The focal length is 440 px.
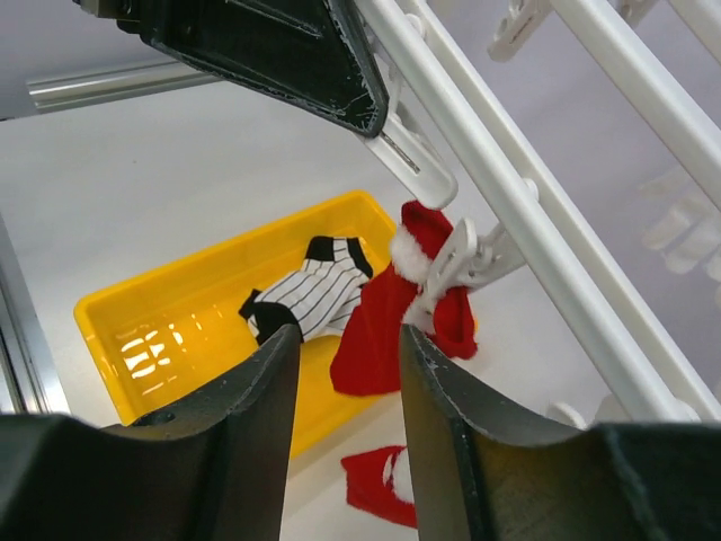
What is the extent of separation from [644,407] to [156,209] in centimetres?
60.3

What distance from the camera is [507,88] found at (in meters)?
0.702

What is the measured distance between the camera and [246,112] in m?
0.733

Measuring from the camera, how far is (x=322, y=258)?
59.0cm

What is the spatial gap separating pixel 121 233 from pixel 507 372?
1.723 feet

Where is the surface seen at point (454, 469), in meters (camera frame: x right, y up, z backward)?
(0.015, -0.030, -0.068)

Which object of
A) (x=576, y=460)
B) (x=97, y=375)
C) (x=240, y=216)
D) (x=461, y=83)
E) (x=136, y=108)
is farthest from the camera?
(x=136, y=108)

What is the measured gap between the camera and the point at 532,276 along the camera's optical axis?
0.666 meters

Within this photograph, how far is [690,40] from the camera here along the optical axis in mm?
482

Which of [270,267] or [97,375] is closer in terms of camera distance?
[97,375]

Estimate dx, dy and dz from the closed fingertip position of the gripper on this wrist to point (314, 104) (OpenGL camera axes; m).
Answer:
(-0.013, 0.081, -0.009)

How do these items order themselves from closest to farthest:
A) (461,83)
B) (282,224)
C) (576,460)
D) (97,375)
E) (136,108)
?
(576,460), (461,83), (97,375), (282,224), (136,108)

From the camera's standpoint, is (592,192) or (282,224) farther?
(592,192)

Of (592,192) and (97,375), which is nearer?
(97,375)

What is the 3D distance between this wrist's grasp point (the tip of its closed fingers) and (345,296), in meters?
0.397

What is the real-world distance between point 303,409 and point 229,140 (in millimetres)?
438

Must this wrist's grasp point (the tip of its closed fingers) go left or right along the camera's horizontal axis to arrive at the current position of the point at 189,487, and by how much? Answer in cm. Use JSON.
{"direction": "left", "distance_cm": 1.7}

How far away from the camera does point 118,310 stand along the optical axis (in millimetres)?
466

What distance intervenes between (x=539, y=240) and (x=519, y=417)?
61mm

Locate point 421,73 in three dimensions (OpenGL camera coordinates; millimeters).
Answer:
(19, 64, -139)

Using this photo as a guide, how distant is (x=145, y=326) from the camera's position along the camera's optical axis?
495mm

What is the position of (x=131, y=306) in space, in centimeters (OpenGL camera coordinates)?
(-24.6, -3.4, -47.2)

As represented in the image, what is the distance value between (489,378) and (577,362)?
0.139m

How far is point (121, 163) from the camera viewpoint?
0.619 metres

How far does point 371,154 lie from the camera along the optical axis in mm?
741

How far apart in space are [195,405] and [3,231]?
1.992 ft

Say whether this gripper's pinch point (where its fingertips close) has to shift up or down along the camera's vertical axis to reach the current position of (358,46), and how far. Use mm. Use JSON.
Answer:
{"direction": "up", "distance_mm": 97}
